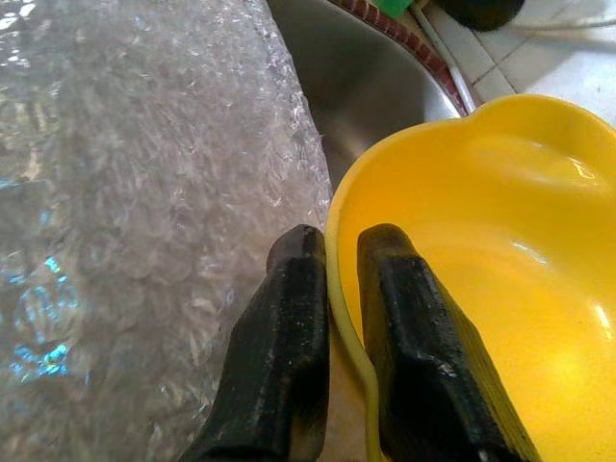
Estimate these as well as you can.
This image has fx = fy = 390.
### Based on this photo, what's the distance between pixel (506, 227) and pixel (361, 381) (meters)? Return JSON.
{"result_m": 0.120}

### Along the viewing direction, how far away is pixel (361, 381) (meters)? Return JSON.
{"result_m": 0.071}

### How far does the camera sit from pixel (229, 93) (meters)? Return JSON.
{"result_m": 0.142}

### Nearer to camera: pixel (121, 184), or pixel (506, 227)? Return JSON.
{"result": "pixel (121, 184)"}

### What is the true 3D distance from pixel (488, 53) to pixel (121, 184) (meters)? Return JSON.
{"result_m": 0.538}

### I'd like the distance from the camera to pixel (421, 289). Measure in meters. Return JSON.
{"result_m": 0.069}

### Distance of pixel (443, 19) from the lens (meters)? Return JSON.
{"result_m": 0.539}

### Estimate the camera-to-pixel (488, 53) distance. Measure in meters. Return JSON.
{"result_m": 0.499}

